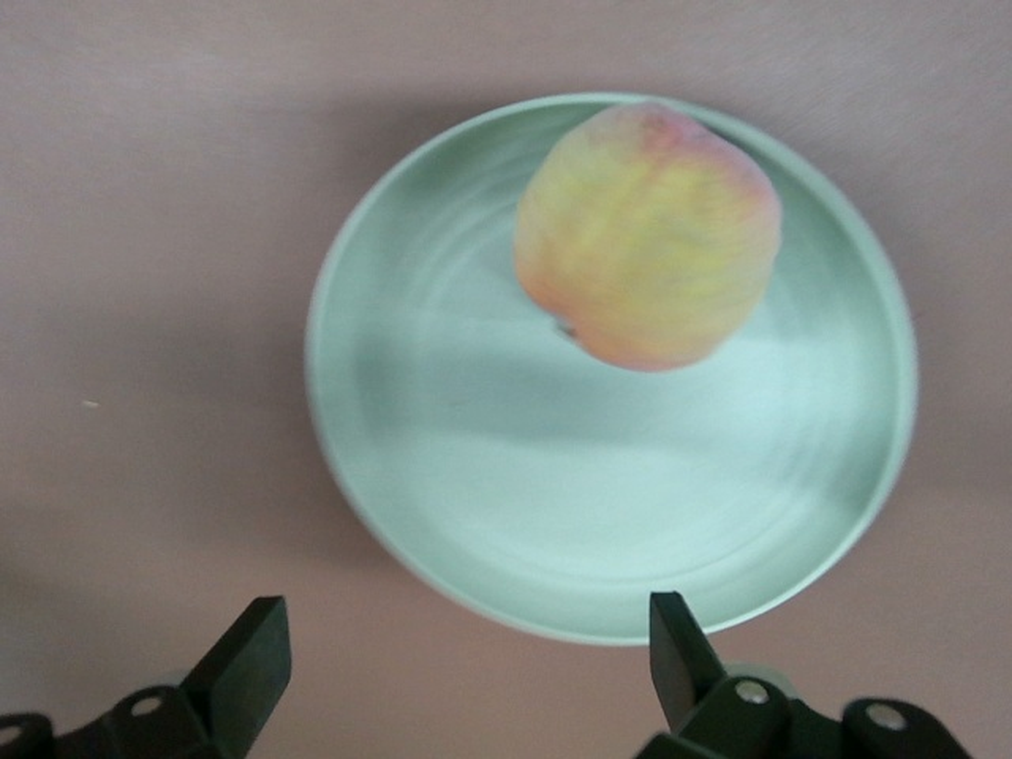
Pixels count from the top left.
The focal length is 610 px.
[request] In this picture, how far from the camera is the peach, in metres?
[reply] 0.177
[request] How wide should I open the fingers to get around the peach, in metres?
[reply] 0.082
